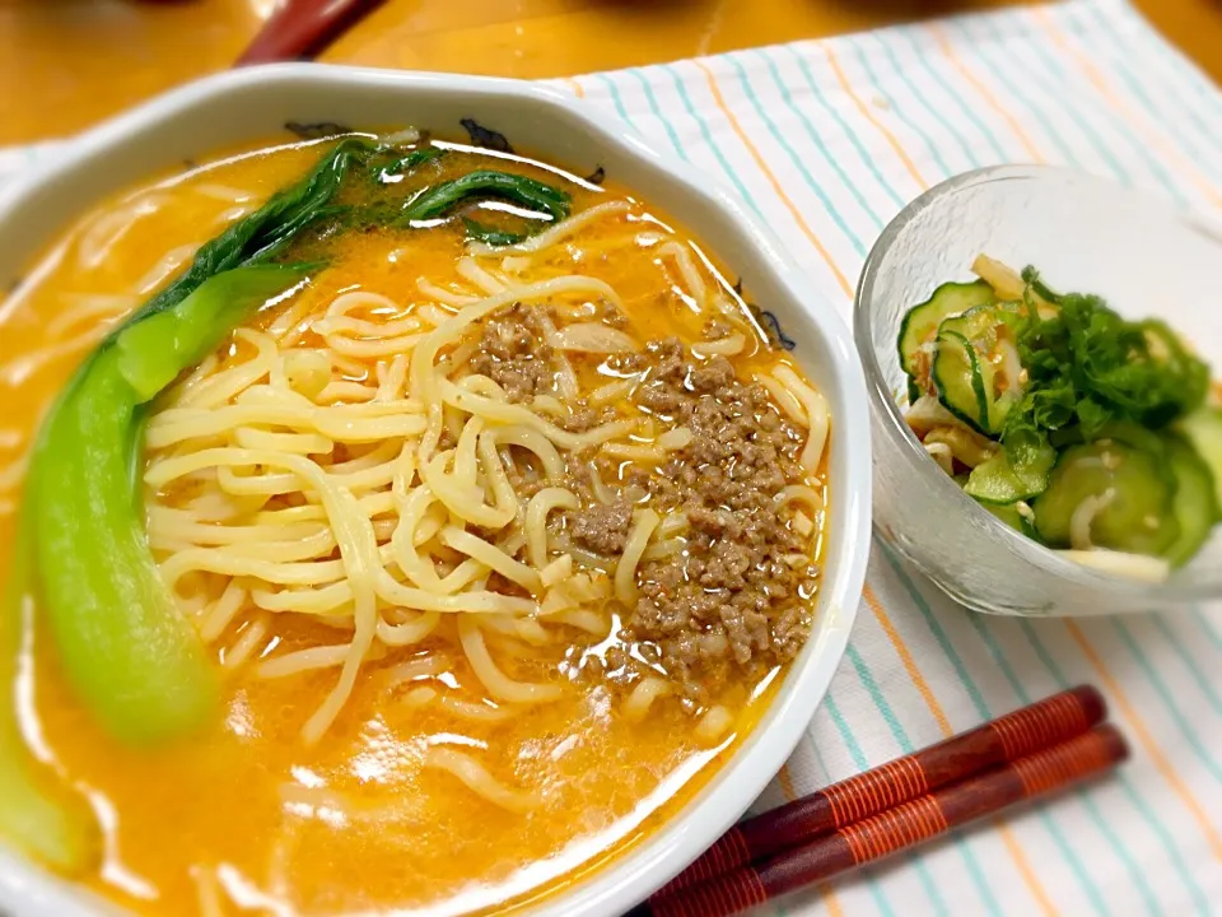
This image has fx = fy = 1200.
A grasp on the cucumber slice at x=1124, y=504 requires a jaw opening of about 0.030 metres.
The ground meat topping at x=723, y=527 is at a depth of 0.273 metres.
